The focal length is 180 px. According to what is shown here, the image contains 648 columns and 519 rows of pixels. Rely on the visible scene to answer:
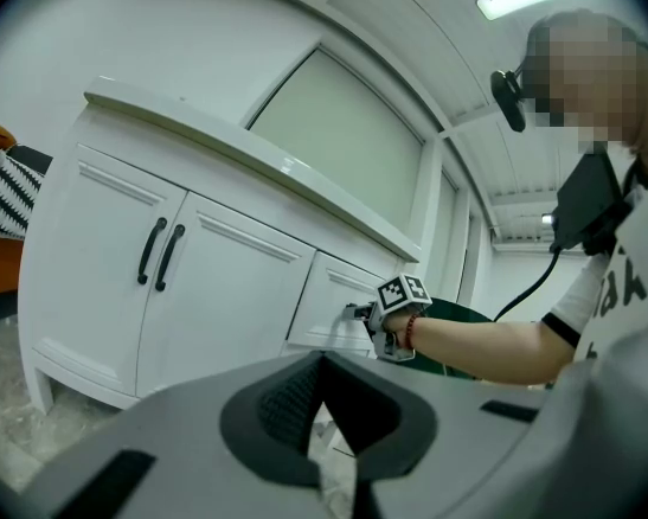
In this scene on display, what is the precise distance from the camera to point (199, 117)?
9.23 inches

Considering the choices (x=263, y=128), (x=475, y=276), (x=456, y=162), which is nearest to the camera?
(x=263, y=128)

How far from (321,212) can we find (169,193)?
31.6cm

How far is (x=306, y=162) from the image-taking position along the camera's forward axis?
1090mm

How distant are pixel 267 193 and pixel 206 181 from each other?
0.395 ft

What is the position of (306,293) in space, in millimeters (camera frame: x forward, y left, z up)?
(406, 41, -78)

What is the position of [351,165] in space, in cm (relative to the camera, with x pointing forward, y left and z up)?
(127.6, -20.8, 72.6)

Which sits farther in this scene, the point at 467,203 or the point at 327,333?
the point at 467,203

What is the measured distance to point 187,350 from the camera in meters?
0.277

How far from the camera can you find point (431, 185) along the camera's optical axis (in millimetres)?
1597

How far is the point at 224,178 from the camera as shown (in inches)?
11.92

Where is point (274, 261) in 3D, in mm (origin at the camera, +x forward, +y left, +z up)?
(365, 104, -3)

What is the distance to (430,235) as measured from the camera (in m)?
1.566

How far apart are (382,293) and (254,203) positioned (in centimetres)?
31.0

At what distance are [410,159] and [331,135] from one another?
1031mm

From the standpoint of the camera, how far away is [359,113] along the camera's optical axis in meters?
1.307

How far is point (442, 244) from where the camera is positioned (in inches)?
80.26

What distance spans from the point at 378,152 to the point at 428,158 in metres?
0.768

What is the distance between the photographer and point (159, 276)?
238 millimetres

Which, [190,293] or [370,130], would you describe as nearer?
[190,293]

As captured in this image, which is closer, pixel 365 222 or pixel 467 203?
pixel 365 222

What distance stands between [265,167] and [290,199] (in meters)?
0.085

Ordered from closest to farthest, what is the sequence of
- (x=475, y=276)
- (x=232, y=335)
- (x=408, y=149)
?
(x=232, y=335) → (x=408, y=149) → (x=475, y=276)
